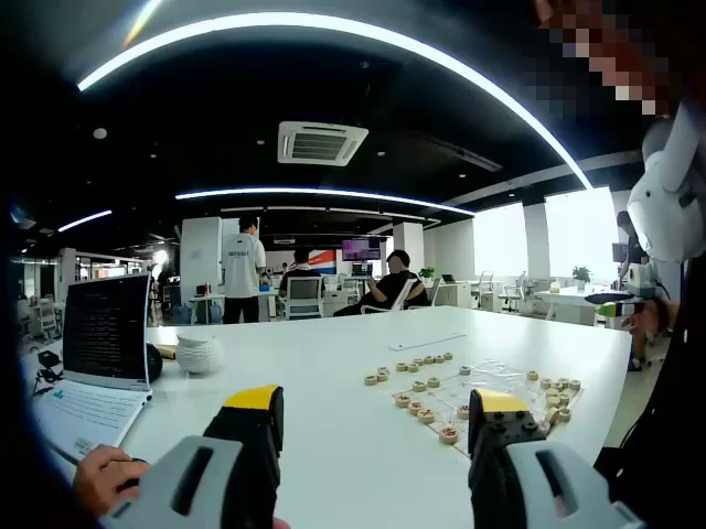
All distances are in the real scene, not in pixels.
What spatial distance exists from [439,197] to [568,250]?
9.900 ft

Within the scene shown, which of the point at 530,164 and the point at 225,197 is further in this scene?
the point at 225,197

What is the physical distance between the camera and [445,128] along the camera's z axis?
2.31 m

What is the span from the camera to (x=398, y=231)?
612.6 cm

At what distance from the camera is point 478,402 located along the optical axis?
0.301 feet

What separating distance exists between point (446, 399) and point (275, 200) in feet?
16.23

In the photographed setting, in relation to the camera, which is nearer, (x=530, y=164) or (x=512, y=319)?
(x=512, y=319)

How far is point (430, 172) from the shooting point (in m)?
3.60

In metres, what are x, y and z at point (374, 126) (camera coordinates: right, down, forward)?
(0.052, -1.890, 2.313)

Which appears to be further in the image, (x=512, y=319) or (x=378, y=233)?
(x=378, y=233)

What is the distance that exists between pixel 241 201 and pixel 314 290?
9.808 feet

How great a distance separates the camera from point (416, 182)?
157.80 inches

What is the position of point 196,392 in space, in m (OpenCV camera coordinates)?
(-0.345, 0.217, 0.330)

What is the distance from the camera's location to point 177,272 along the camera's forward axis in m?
3.97

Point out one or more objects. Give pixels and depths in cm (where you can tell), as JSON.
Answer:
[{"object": "open silver laptop", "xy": [103, 353]}, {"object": "large white table", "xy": [320, 386], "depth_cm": 43.1}]

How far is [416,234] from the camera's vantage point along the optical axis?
20.068 feet

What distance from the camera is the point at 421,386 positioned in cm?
40.5

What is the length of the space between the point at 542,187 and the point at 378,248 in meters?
3.63
